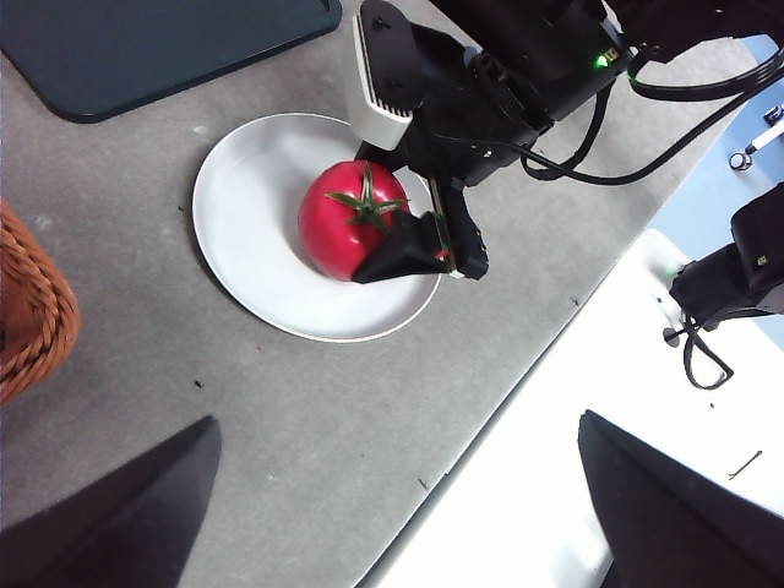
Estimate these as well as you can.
After a vertical flip of this frame, where would the wicker basket near (39,311) appear: left or right? Answer: left
Compared with the spot now at the image centre, does the wicker basket near (39,311) slip out of the picture earlier or later when the camera turns left? Answer: later
